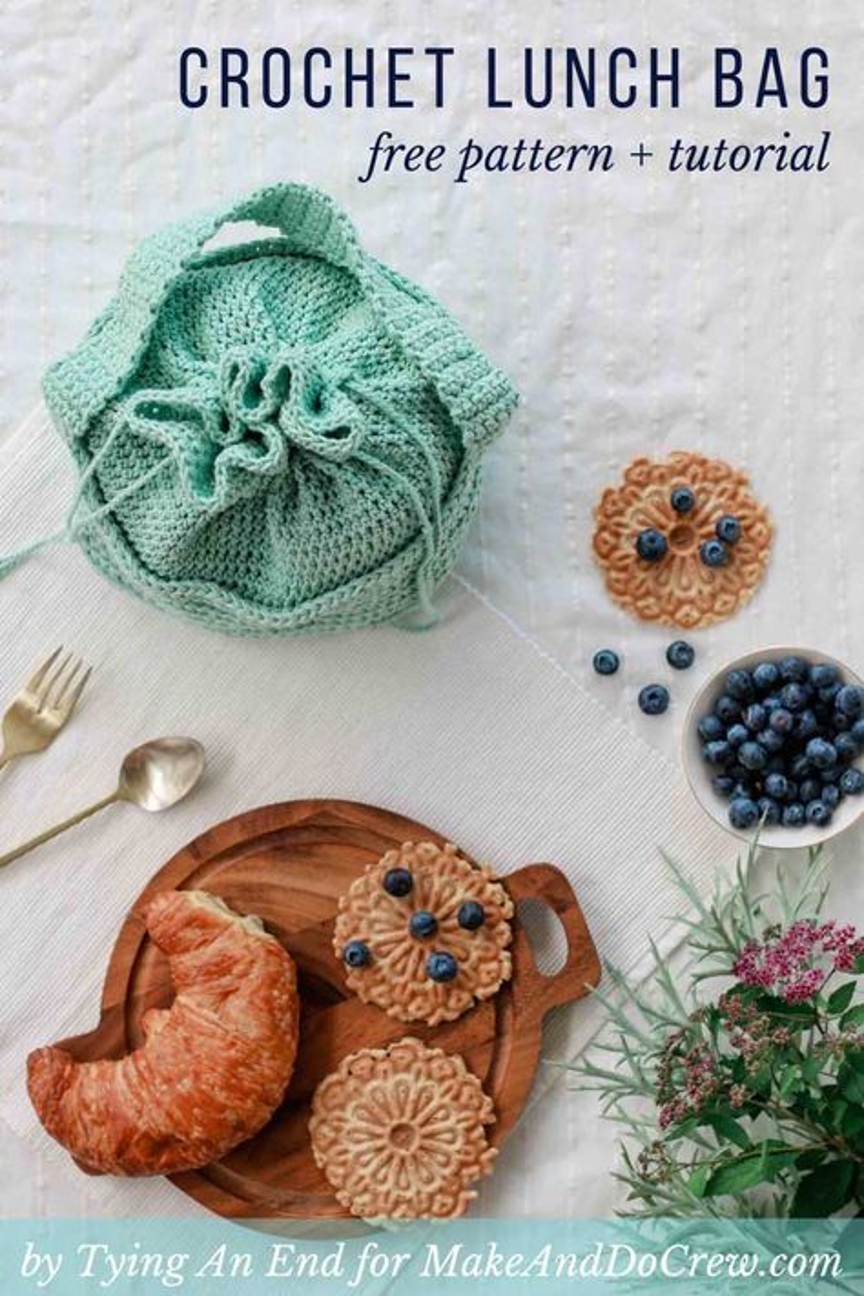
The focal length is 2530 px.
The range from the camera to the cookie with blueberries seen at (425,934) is 1.22 metres.
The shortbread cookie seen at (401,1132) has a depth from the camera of 1.22 metres.
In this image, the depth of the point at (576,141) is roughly 1.27 metres.
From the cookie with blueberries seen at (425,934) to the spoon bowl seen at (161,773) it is 0.15 metres.
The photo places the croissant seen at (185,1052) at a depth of 1.19 metres.
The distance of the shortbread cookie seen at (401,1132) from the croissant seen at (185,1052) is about 0.11 metres.
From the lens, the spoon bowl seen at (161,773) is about 1.24 metres away.
